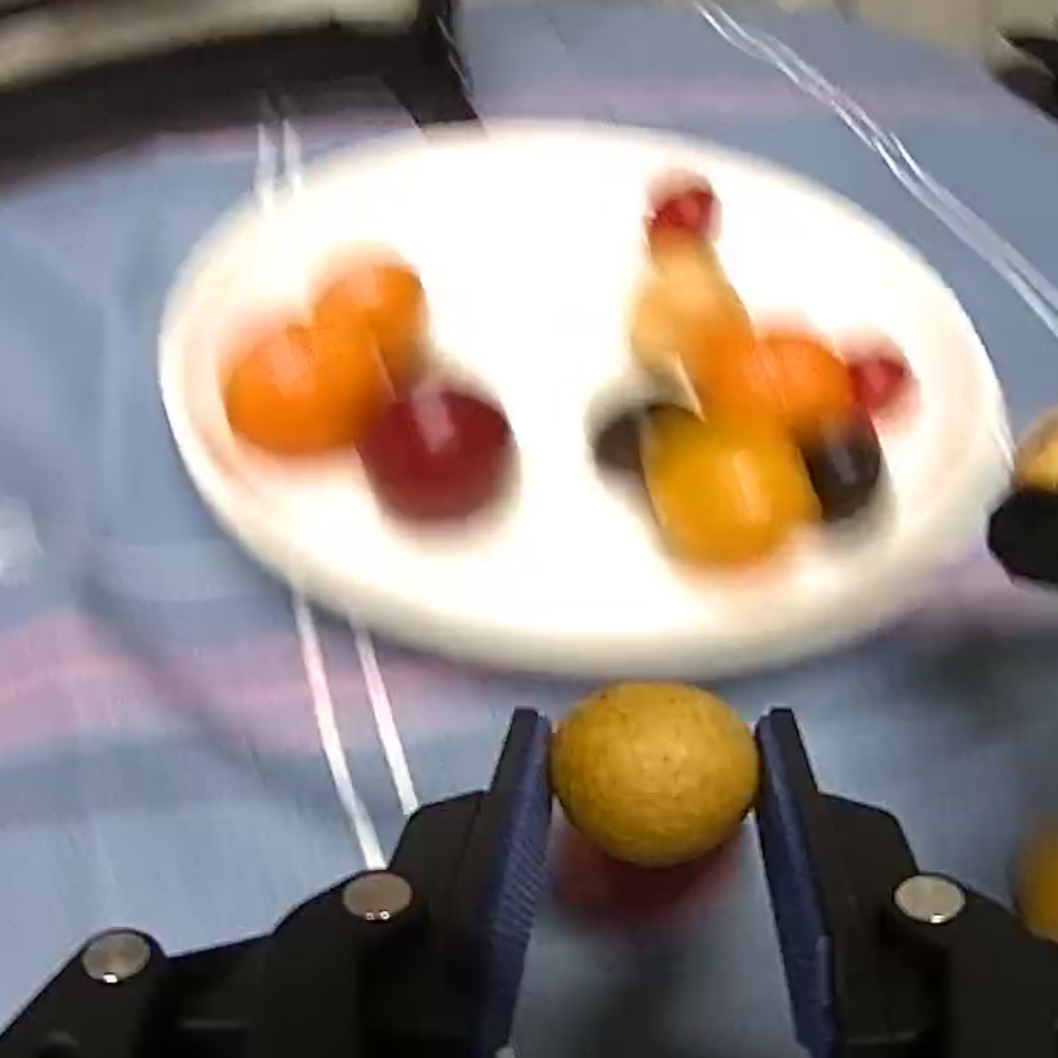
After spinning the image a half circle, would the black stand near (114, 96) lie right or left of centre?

right

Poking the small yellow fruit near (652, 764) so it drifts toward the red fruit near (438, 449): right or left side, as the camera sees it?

right

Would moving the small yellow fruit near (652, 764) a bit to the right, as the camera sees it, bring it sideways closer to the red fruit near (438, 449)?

no

